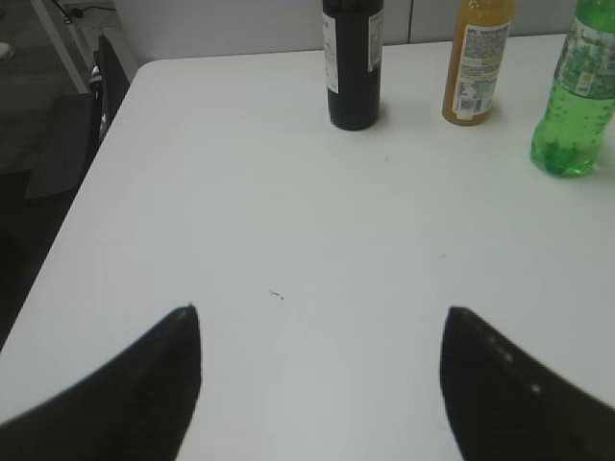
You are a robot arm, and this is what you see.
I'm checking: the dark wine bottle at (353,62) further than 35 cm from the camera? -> Yes.
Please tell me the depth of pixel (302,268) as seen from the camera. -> 41.2 cm.
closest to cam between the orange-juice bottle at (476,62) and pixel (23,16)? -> The orange-juice bottle at (476,62).
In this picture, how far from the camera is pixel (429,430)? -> 31.5 cm.
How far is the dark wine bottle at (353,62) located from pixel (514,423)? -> 43.4 cm.
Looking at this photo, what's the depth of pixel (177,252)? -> 43.6 cm.
